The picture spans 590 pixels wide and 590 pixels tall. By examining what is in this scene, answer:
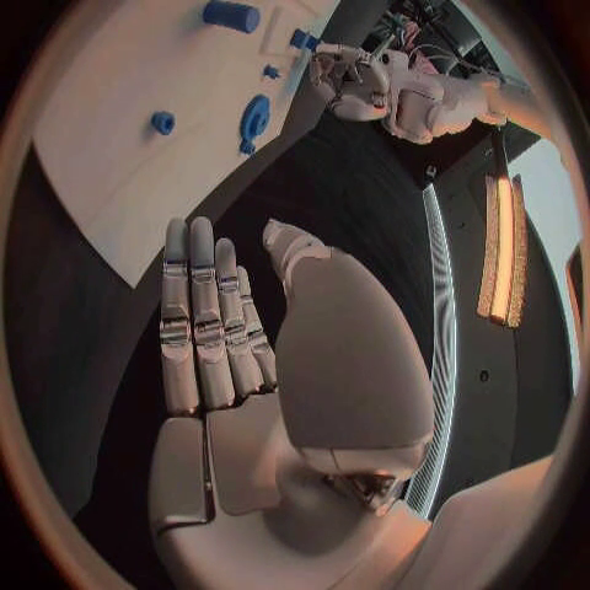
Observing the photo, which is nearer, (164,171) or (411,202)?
(164,171)

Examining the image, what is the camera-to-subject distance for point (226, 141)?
18.0 cm

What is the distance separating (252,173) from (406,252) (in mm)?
1304

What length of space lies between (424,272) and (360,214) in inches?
30.64

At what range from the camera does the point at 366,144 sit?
1.488 m

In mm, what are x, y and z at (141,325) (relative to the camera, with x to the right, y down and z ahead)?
(-248, 39, 209)

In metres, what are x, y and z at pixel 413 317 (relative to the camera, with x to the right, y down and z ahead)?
(0.879, 0.126, 0.997)

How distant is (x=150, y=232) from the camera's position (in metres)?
0.142

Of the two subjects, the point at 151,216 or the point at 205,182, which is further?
the point at 205,182

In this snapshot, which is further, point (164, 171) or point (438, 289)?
point (438, 289)

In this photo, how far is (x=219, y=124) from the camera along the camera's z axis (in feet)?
0.472

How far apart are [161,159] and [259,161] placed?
0.966 feet

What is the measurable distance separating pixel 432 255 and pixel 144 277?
206.2 centimetres

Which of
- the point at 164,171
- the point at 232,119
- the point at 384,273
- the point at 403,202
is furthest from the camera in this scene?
the point at 403,202

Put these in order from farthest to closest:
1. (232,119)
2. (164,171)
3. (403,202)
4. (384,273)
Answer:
(403,202) → (384,273) → (232,119) → (164,171)

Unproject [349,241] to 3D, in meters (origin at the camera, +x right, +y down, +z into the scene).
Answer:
(0.349, -0.259, 0.934)

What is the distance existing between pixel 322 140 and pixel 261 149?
1.220 metres

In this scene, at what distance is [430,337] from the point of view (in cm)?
102.9

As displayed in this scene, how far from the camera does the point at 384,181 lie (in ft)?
4.417

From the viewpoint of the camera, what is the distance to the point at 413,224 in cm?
134.3

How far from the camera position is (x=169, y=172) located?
122 millimetres

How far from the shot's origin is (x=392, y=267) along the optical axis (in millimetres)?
1032
